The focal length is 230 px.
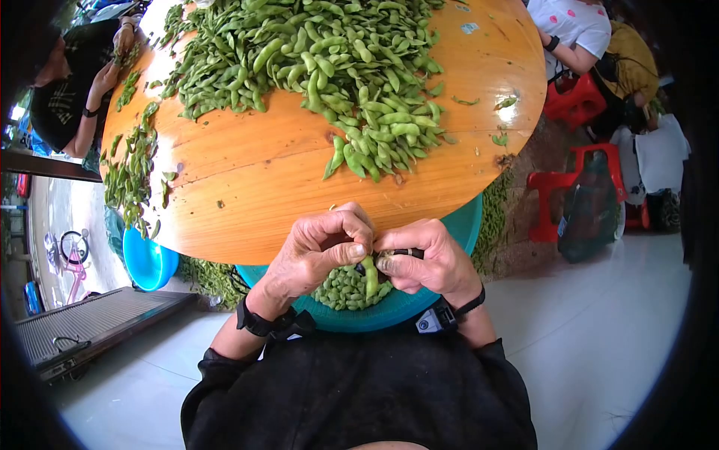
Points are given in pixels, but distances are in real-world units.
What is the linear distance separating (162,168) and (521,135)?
59.6 cm

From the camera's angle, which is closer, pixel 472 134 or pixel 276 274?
pixel 276 274

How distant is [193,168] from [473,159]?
407mm

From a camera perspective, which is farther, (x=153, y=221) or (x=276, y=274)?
(x=153, y=221)

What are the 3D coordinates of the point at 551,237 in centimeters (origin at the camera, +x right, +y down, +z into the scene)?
(123.9, 15.0, 97.5)

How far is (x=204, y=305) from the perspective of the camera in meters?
1.039

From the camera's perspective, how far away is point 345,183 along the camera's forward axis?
284 mm

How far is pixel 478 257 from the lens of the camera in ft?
3.430

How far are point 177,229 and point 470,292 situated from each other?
0.423 metres

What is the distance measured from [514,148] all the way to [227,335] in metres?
0.508

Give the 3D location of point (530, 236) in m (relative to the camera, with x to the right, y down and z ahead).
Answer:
(1.100, 0.144, 1.054)

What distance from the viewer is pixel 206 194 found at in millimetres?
288

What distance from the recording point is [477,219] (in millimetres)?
319

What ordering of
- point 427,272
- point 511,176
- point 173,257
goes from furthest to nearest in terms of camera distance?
point 511,176, point 173,257, point 427,272

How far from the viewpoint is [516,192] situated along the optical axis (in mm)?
1047

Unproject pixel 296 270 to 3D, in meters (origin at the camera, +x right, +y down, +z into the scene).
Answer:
(-0.048, 0.054, 0.207)

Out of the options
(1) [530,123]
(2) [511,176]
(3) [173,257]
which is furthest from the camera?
(2) [511,176]

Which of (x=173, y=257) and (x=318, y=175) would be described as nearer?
(x=318, y=175)

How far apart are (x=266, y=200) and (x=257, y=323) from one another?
6.23 inches

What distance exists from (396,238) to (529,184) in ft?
4.313

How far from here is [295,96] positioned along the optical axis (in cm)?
28.4

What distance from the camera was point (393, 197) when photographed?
11.13 inches

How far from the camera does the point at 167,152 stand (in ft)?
0.951
